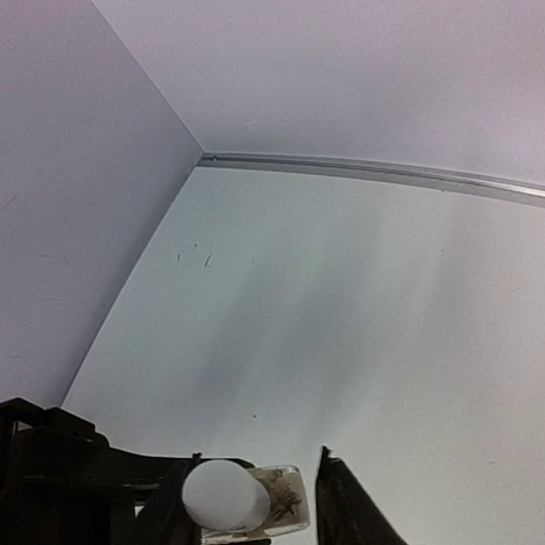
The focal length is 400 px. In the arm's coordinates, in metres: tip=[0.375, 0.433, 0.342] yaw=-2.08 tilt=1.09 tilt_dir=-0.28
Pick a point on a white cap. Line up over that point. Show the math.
White cap: pixel (224, 498)
Going straight down, the gripper lands at: (269, 472)
Offset right in the picture ≈ -0.006 m
Offset up in the picture ≈ -0.008 m
Picture right, in the arm's axes = (cos(yaw), sin(yaw)) = (cos(-2.08), sin(-2.08)) = (-0.487, -0.873)
Picture up, in the arm's axes = (-sin(yaw), cos(yaw)) = (0.873, -0.487)
Move = offset right · picture right + offset up · picture up = -0.006 · (-0.487, -0.873) + (-0.008) · (0.873, -0.487) = (-0.004, 0.009) m
Goal = tip + move = (0.375, 0.433) + (-0.004, 0.009) = (0.371, 0.442) m
Distance to move = √((-0.004)² + 0.009²) = 0.010 m
Lined up already (within 0.02 m)? 0.010 < 0.02, so yes
